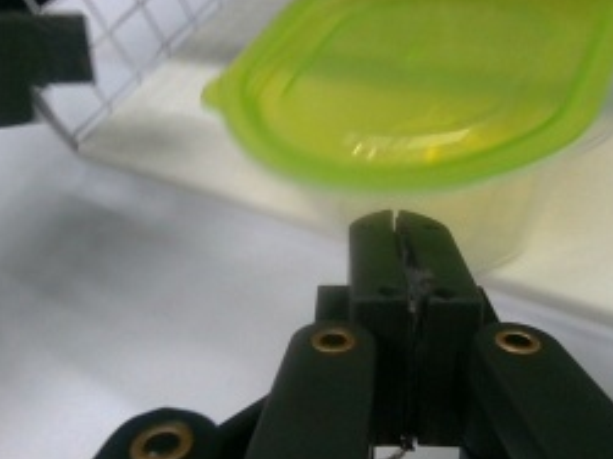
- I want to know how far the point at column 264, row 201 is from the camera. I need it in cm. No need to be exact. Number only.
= 21
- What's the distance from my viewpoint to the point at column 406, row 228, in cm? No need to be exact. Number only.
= 11
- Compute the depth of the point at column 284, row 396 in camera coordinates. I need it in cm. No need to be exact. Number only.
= 6
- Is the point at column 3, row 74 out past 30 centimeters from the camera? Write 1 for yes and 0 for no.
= 0
